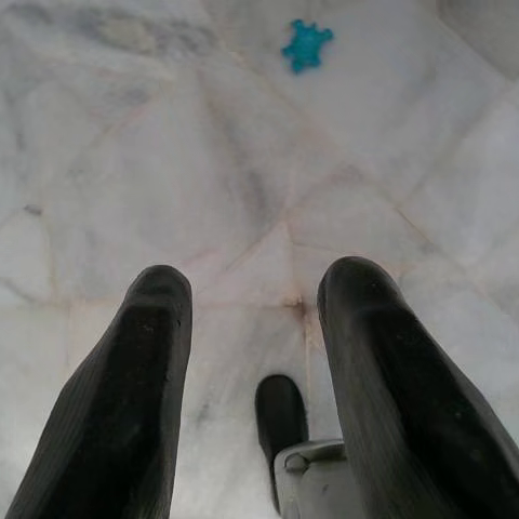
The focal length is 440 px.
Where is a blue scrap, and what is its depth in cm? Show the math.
Location: (307, 43)
Edges: (294, 72), (315, 23)
Size in pixels = √((315 − 294)² + (72 − 23)²) = 53 px
True size ≈ 9.5 cm
Distance from the camera = focal length × true size ÷ size in pixels = 440 × 9.5 ÷ 53 = 78.9 cm
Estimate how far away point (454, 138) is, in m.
0.72
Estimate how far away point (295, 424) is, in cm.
60.4
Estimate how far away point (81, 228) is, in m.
0.70
